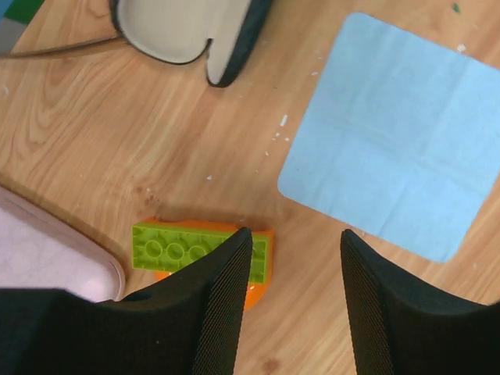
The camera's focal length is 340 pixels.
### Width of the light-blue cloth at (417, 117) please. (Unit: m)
0.137m

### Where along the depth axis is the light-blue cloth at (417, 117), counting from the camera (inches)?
9.0in

